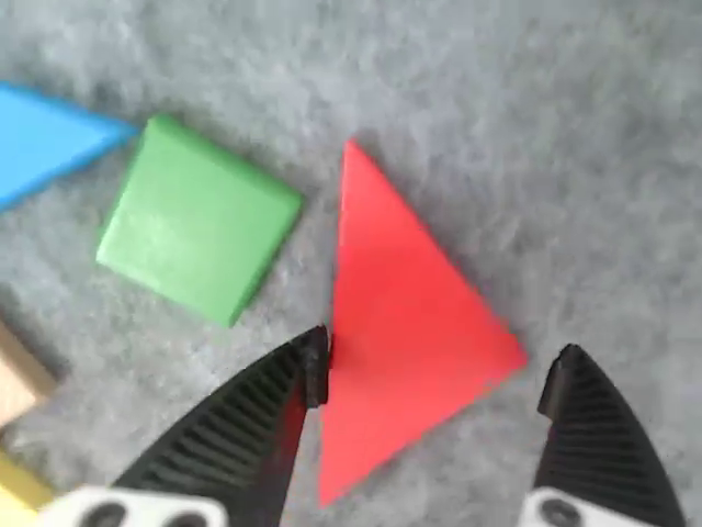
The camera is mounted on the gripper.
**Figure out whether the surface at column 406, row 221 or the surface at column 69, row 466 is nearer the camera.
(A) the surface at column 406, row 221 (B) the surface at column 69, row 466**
(A) the surface at column 406, row 221

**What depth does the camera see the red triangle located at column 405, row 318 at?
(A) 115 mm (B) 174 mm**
(A) 115 mm

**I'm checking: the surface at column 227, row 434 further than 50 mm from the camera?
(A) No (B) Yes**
(B) Yes

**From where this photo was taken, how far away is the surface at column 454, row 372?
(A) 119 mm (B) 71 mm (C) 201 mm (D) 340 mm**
(A) 119 mm

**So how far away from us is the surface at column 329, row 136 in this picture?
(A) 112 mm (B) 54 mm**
(A) 112 mm

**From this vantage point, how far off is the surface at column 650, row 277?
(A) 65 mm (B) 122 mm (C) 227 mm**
(B) 122 mm

